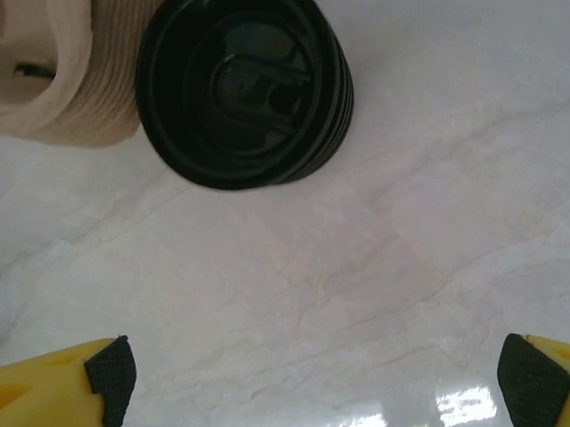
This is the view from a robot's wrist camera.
Along the gripper's own axes, the black lids seen at column 246, row 80 is offset from the fingertips by 3.0 centimeters left, 4.7 centimeters up and 11.3 centimeters forward.
